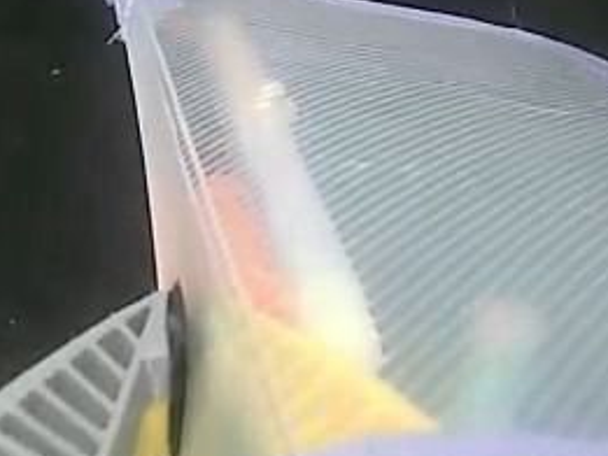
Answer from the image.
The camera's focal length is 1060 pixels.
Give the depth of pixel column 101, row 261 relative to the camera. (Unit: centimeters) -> Looks like 27.6 cm.
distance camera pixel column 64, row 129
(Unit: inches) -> Roughly 10.6 in from the viewpoint.
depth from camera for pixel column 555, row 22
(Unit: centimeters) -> I'd estimate 28.6 cm.
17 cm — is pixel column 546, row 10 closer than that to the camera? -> No.
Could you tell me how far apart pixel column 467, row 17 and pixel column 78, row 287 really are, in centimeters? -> Close to 12.5 cm.
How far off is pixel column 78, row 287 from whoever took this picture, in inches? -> I'd say 10.8 in.
